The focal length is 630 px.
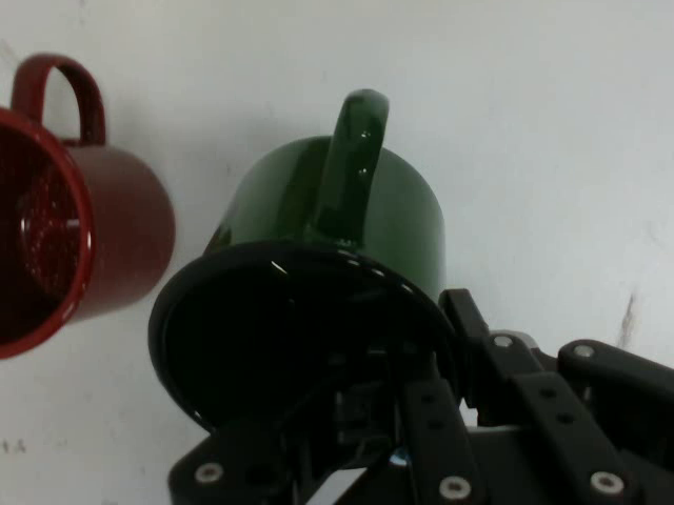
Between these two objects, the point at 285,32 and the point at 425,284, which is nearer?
the point at 425,284

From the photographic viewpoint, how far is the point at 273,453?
115mm

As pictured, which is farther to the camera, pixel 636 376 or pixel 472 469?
pixel 636 376

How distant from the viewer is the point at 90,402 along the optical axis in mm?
325

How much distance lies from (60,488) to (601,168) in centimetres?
30.6

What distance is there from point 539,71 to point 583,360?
0.592 feet

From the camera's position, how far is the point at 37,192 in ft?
1.032

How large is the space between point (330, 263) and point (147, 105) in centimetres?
20.3

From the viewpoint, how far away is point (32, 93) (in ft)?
0.830

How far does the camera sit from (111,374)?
0.322 metres

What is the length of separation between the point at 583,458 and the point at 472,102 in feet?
0.715

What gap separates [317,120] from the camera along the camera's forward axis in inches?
11.83

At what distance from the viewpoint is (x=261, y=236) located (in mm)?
156

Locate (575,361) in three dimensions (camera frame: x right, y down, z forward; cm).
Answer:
(5.3, 2.4, 14.2)

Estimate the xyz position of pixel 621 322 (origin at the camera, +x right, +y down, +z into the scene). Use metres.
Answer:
(0.125, 0.031, 0.283)

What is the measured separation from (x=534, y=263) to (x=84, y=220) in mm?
190

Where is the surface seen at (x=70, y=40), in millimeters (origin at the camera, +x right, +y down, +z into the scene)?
(-132, -105, 318)

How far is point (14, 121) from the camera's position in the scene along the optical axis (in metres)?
0.231

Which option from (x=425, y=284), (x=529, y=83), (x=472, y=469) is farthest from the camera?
(x=529, y=83)

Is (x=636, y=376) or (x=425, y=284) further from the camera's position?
(x=425, y=284)

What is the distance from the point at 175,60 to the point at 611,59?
20.0 centimetres

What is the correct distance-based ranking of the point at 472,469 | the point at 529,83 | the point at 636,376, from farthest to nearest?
the point at 529,83 → the point at 636,376 → the point at 472,469

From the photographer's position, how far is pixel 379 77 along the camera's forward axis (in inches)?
11.63
